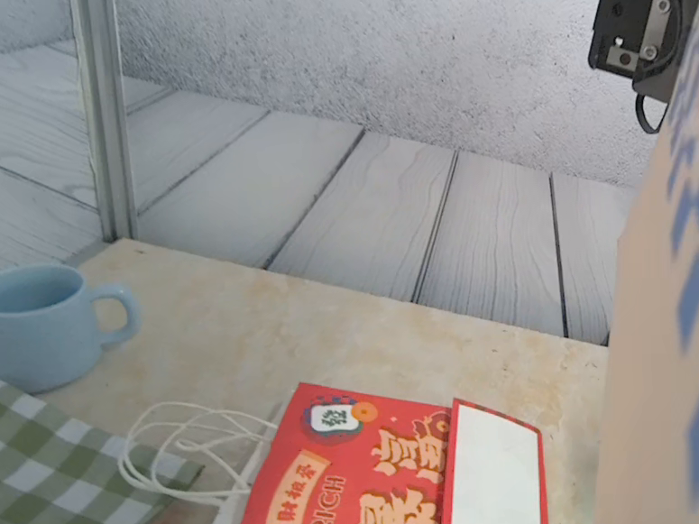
(1) how far away is the point at column 111, row 510 from the camera in this shot
Solution: Roughly 575 mm.
(2) Estimate the depth separation of the point at column 216, row 42 relative to the point at column 409, row 478.
Solution: The point at column 216, row 42 is farther by 245 mm.
(3) How far is the point at column 216, row 42 from the point at column 147, row 261?
Solution: Around 274 mm.
(4) Compute the depth of the point at column 145, row 399 in camera coordinates.
Solution: About 693 mm.
(5) Quick one: depth of the point at column 417, row 338?
Solution: 782 mm or so.
